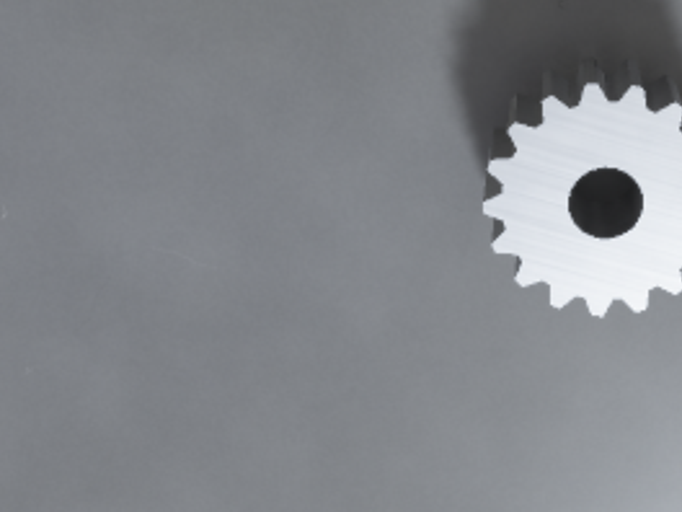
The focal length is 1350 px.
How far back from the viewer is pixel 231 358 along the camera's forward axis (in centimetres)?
25.4

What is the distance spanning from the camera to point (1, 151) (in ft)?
0.805

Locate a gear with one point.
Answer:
[618, 228]

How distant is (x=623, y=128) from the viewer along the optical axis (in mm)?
209

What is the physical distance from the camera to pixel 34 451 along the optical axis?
267 mm

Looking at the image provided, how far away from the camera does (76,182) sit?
9.67 inches

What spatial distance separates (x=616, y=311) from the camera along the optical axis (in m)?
0.240
